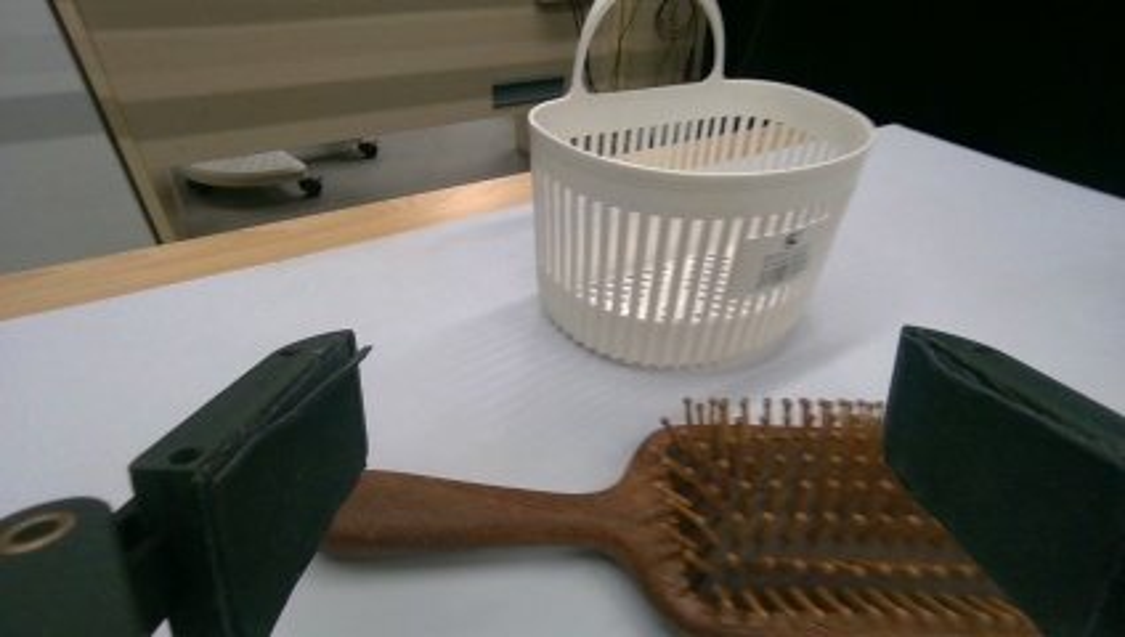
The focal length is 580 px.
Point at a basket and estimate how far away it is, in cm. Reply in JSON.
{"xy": [696, 176], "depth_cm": 21.1}
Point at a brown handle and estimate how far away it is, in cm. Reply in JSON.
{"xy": [407, 510], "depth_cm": 19.1}
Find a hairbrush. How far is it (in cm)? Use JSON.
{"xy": [770, 537], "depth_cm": 18.1}
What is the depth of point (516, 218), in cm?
39.5
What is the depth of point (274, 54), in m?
1.16
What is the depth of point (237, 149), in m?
1.23
